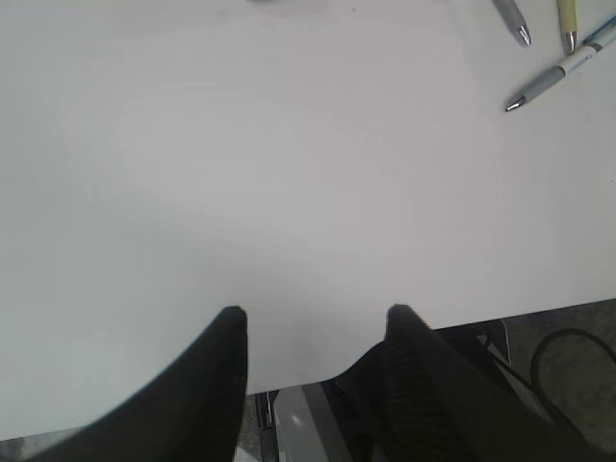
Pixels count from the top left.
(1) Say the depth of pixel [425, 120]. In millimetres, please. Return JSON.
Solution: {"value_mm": 377}
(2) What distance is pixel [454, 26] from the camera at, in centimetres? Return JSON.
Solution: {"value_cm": 37.9}
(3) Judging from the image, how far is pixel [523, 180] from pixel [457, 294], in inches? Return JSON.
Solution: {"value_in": 4.2}
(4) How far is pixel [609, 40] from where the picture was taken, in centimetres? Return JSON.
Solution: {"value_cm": 38.5}
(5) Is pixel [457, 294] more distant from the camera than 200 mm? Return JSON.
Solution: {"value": true}
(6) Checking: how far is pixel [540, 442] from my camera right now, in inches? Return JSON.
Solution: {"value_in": 2.6}
